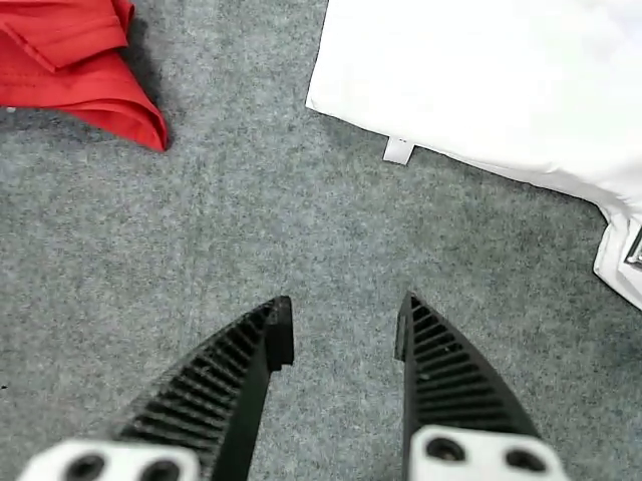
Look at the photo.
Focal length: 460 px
The photo places pixel (214, 249) at a depth of 267 mm.
The straight-line distance between pixel (541, 161) and the grey table at (151, 252) is 227 mm.
The camera sees pixel (561, 273) at a depth of 256 mm.
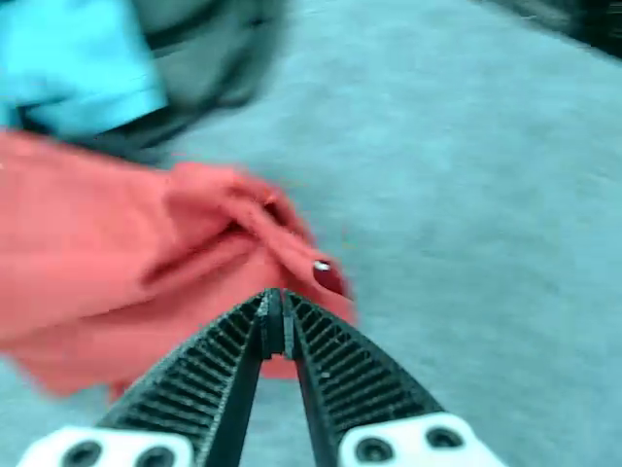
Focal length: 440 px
The photo places the light blue garment at (73, 58) at a depth of 222 mm.
The straight-line distance between the dark garment at (209, 53) and pixel (209, 96) is 23 mm.
The camera sees the dark garment at (209, 53) at a depth of 252 mm.
